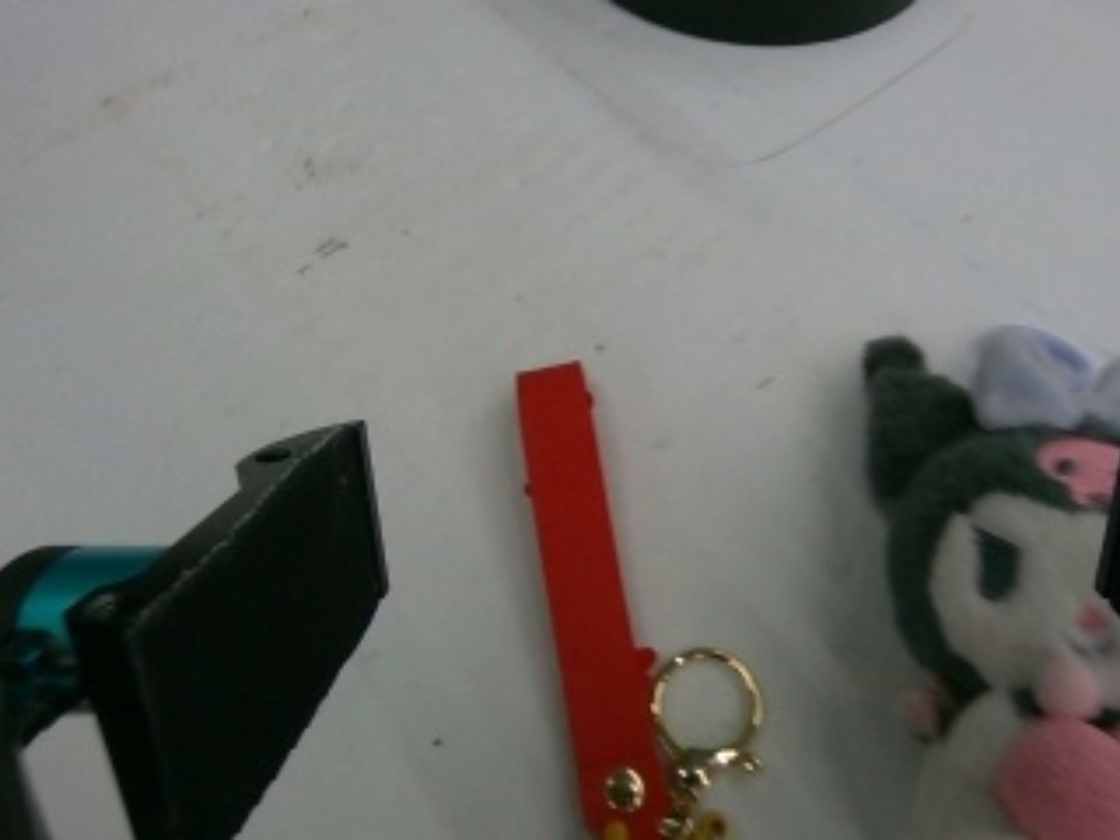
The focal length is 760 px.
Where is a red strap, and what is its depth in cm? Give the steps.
Position in the image: (603, 659)
Endpoints: (549, 611), (625, 599)
Size in pixels = √((625 - 549)² + (611 - 599)²) = 77 px
True size ≈ 1.6 cm
Depth = focal length × true size / size in pixels = 760 × 1.6 / 77 = 15.8 cm
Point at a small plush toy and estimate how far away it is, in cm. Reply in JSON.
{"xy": [1058, 722], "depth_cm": 11.8}
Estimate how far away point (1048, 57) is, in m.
0.268
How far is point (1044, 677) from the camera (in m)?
0.123
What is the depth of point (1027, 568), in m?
0.130
